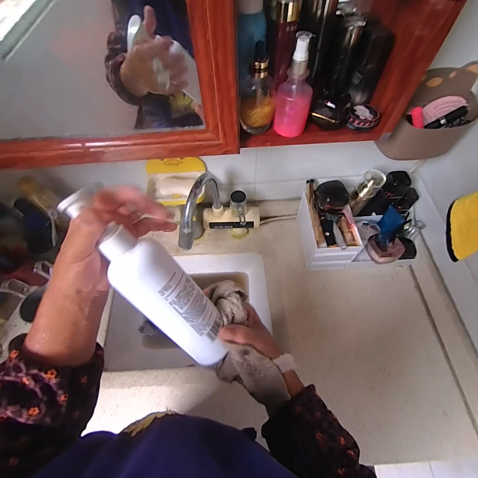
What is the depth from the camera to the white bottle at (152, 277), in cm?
27.5
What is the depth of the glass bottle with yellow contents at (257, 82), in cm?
39.8
